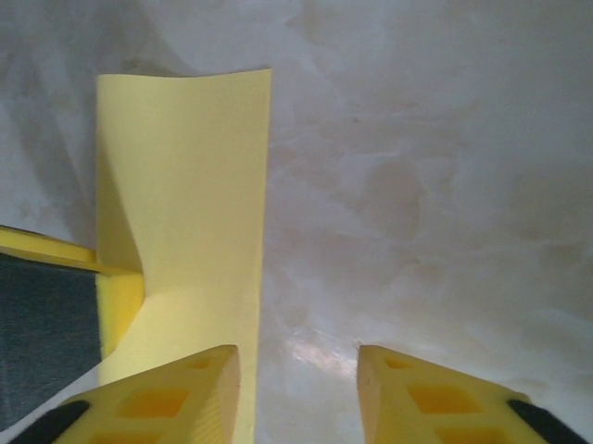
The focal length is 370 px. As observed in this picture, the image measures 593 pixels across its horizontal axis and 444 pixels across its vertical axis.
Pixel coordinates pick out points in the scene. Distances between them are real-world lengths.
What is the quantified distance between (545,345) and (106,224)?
0.206m

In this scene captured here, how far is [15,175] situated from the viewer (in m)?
0.253

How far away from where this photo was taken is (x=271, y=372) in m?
0.151

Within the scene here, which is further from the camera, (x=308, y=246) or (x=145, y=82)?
(x=145, y=82)

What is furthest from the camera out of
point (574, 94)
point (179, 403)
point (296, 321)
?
point (296, 321)

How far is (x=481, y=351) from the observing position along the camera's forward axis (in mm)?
109

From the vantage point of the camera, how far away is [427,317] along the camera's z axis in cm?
11.7

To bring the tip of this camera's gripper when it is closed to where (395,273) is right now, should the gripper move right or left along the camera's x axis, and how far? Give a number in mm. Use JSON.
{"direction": "right", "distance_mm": 32}

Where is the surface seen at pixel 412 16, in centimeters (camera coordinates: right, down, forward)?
(3.6, -6.5, 11.1)

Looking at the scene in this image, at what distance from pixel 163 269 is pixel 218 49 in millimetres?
105

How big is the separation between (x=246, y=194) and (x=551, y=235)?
10.5cm

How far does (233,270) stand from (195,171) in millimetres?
48

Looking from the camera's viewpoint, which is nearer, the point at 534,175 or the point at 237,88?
the point at 534,175

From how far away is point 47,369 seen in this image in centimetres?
12.7

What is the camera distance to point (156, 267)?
183 millimetres

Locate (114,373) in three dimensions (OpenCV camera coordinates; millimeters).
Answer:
(-106, 86, 210)

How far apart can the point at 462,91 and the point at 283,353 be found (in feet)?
0.374

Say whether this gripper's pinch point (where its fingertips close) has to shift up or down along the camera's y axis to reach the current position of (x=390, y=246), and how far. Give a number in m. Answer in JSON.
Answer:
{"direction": "up", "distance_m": 0.028}

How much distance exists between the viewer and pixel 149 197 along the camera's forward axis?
0.181 metres

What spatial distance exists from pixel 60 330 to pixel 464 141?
15.0 centimetres

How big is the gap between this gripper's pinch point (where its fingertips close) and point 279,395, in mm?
67

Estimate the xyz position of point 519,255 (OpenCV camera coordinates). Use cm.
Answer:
(6.3, 0.8, 10.2)

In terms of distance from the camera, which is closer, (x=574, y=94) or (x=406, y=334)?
(x=574, y=94)

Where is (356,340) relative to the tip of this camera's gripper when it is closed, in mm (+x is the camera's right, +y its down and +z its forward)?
(21, 6, 37)

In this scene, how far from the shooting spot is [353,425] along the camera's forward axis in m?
0.134

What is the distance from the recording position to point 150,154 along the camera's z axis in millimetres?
178

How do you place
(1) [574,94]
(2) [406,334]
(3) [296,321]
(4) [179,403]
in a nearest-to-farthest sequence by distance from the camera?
(4) [179,403]
(1) [574,94]
(2) [406,334]
(3) [296,321]
